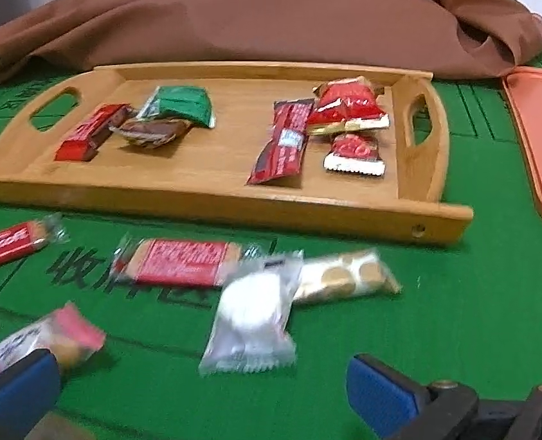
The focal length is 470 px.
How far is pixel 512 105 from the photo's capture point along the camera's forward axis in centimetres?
43.8

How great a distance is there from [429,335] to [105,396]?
162mm

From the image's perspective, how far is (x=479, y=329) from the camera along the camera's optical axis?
0.757 feet

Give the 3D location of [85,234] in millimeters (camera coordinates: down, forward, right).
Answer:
(9, 306, -125)

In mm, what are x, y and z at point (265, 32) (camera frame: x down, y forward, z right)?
(-225, 547, -2)

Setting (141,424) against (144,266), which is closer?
(141,424)

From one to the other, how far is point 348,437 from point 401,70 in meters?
0.386

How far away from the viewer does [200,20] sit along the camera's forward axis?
555 mm

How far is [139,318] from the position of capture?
24.5cm

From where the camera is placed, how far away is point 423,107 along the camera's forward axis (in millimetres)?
411

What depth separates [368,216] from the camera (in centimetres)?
27.8

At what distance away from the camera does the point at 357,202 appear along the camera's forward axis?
0.277 metres

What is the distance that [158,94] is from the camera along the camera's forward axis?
41.0 centimetres

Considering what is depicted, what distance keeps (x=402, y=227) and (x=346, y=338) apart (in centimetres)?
8.2

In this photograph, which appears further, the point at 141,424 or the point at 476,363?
the point at 476,363

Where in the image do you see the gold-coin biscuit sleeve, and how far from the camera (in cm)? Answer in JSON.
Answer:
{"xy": [347, 274], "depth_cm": 24.8}

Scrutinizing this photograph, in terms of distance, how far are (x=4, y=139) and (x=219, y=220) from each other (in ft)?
0.702

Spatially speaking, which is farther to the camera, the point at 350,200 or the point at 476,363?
the point at 350,200
